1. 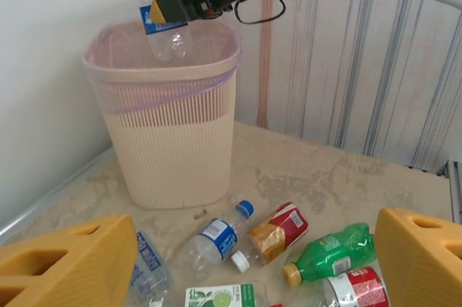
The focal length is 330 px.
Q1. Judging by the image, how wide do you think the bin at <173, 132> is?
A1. Approximately 0.213 metres.

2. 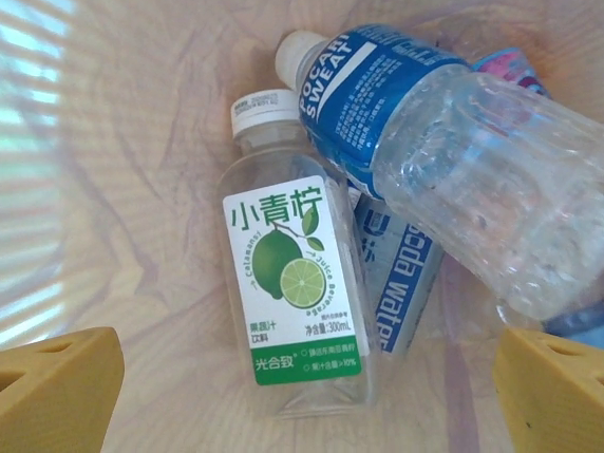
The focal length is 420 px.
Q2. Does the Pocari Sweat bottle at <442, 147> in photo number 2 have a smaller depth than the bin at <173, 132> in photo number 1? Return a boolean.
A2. True

